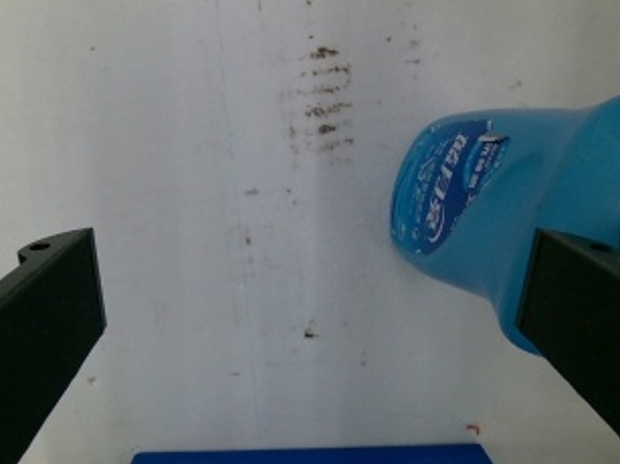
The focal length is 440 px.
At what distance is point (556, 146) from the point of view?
0.137 meters

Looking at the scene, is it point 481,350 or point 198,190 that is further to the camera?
point 481,350

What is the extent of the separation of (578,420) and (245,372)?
0.776 ft

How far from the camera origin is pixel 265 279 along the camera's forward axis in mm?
289

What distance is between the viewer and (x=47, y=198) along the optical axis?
0.887 feet

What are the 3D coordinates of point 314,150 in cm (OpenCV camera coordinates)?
(0.2, -5.1, 27.8)

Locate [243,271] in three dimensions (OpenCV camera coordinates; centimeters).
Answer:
(-4.4, 2.6, 28.7)

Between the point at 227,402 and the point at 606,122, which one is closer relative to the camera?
the point at 606,122

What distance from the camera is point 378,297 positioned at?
29.7 centimetres

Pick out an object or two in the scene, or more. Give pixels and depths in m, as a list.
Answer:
- bottle [532, 184]: 0.143 m

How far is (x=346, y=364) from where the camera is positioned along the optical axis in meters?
0.303

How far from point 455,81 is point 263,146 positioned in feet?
0.407

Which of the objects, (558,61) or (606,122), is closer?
(606,122)

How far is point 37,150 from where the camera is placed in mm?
265

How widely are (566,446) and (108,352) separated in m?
0.330

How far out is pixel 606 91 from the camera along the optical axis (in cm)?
28.5

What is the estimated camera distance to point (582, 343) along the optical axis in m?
0.084

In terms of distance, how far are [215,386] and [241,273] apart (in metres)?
0.084
